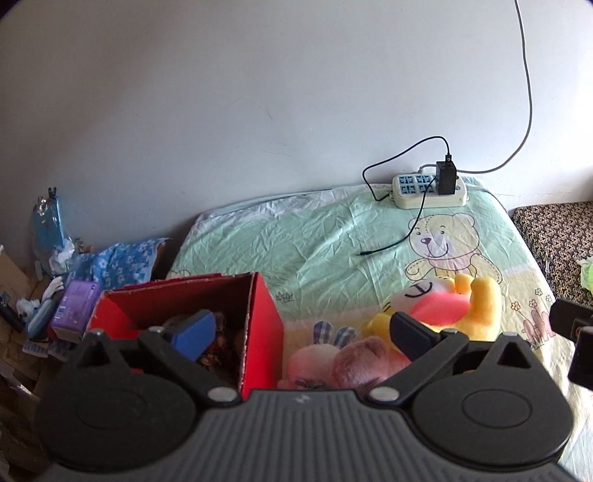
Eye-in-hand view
[request] What's the depth to the pink plush @ (333,362)? Reply in plain English.
[reply] 27 centimetres or so.
[request] Which one's nearer, the red cardboard box @ (259,326) or pixel (344,249)? Reply in plain English.
[reply] I'd say the red cardboard box @ (259,326).
[request] Let me know the depth of pixel (446,54). Reply in plain English.
[reply] The camera is 42 centimetres from pixel (446,54).
[request] From this vantage point, how far off is pixel (236,165)? Reply in plain English.
[reply] The camera is 63 centimetres from pixel (236,165).
[request] Please tell me the depth of pixel (450,228) as seen from the camera. Reply in plain English.
[reply] It's about 49 centimetres away.
[request] Pixel (151,310) — depth? Reply in plain English.
[reply] Roughly 39 centimetres from the viewpoint.
[request] If I'm looking through this camera, how far away is pixel (247,58)? Reply in plain English.
[reply] Roughly 46 centimetres.
[request] Camera distance of pixel (178,178)? Reply in plain English.
[reply] I'd estimate 66 centimetres.
